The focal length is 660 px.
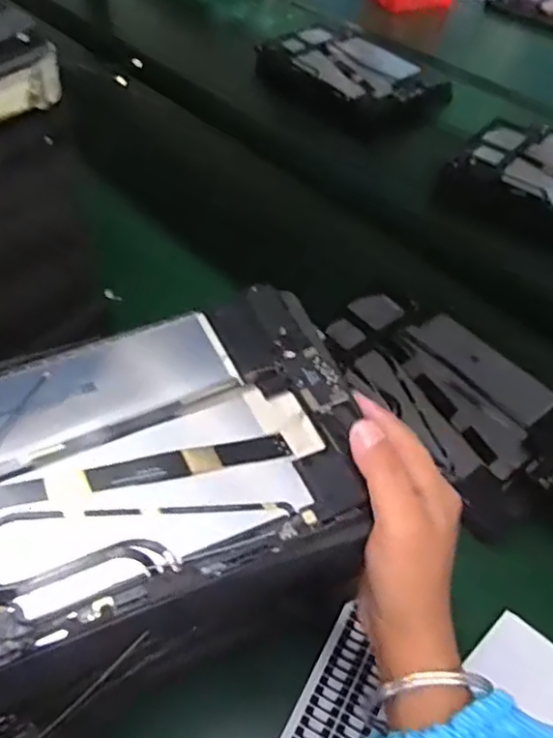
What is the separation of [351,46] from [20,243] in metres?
0.76

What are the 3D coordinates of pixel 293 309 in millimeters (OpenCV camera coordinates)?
(9, -34, 378)

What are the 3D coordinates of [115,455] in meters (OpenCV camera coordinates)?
(-0.077, 0.041, 0.309)

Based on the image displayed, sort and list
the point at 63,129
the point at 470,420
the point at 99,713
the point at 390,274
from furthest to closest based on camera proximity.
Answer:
the point at 390,274, the point at 470,420, the point at 99,713, the point at 63,129

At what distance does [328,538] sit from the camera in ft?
0.96

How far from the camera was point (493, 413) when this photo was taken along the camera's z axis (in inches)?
22.00

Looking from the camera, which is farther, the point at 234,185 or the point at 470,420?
the point at 234,185

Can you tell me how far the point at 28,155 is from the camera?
13.08 inches

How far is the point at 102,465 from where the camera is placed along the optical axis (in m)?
0.31

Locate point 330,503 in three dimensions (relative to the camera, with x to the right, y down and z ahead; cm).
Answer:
(2.4, 6.0, 29.8)

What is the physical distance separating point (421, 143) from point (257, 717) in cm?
70.1

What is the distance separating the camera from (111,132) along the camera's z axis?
0.78 m

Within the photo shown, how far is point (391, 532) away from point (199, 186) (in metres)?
0.67

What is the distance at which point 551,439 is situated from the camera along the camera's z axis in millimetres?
541

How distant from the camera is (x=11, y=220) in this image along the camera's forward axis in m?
0.35

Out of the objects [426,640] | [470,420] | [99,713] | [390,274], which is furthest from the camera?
[390,274]

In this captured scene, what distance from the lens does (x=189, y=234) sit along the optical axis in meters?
0.89

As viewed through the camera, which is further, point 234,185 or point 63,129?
point 234,185

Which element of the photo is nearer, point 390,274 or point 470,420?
point 470,420

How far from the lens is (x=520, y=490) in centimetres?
51.1

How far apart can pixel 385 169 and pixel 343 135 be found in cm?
7.0

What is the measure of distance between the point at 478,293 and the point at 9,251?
0.66 meters

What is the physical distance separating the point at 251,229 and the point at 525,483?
0.53 metres
